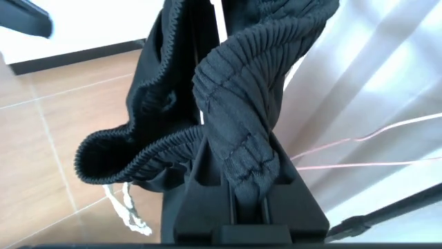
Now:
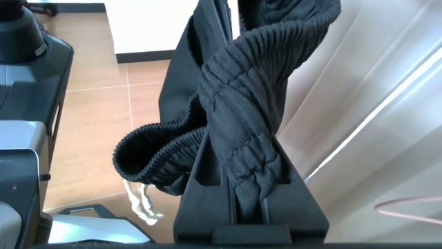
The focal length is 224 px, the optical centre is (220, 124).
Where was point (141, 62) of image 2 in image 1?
[49, 70]
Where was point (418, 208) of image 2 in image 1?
[333, 161]
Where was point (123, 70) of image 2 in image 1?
[27, 82]
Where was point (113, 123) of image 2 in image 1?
[27, 146]
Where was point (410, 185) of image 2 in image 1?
[325, 143]
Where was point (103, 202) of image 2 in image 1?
[34, 240]
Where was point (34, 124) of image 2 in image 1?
out of view
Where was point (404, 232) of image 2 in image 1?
[328, 183]
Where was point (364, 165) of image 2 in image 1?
[289, 134]
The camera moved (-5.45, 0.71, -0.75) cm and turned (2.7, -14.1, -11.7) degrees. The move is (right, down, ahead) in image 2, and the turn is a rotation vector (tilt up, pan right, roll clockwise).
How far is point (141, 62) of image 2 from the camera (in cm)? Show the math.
Match in image 1: (49, 70)
Lens distortion: small
Without the rotation = (49, 70) rotated by (-2.7, 14.1, 11.7) degrees = (136, 64)
Parallax in x = 136 - 141 = -5 px, too small to triangulate
Depth ≈ 184.3 cm
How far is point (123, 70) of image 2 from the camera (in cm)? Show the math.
Match in image 1: (27, 82)
Lens distortion: small
Without the rotation = (27, 82) rotated by (-2.7, 14.1, 11.7) degrees = (118, 71)
Parallax in x = 118 - 123 = -5 px, too small to triangulate
Depth ≈ 175.0 cm
